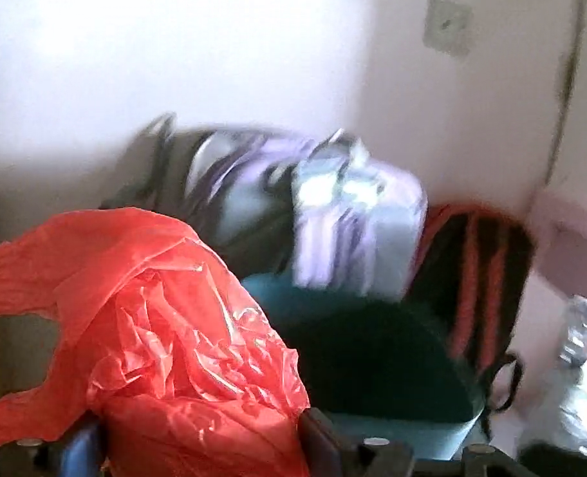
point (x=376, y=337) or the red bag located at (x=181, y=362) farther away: Point (x=376, y=337)
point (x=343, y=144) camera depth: 555 mm
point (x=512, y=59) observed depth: 763 mm
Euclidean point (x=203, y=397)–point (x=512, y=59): 855 mm
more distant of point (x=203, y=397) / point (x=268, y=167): Point (x=268, y=167)
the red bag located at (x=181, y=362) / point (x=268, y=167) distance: 428 mm
